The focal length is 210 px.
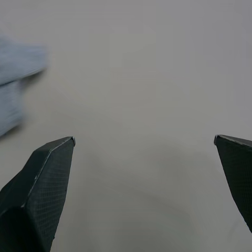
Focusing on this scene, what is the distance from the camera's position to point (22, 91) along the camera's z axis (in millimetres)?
173

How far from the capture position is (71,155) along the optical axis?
9.4 cm

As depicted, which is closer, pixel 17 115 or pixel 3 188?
pixel 3 188

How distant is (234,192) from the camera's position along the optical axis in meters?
0.083

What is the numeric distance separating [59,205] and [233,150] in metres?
0.071

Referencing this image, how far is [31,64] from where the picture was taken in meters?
0.198

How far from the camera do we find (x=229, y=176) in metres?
0.088

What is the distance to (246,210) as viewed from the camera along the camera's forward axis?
7.4 cm

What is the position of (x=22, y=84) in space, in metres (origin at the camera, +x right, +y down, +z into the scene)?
(-0.091, -0.036, 0.179)

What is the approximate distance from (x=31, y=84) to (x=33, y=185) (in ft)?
0.479

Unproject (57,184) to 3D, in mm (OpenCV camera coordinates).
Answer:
(-25, 22, 75)

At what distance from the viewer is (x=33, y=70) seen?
191 mm

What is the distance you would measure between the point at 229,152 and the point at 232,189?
0.015m

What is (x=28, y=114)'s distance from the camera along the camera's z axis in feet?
0.517

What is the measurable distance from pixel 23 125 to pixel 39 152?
93 millimetres

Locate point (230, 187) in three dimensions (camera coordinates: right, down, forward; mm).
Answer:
(44, 26, 88)

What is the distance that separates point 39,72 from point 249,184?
187 mm

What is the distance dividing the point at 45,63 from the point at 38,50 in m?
0.029

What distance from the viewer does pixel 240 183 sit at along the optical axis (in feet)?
0.257
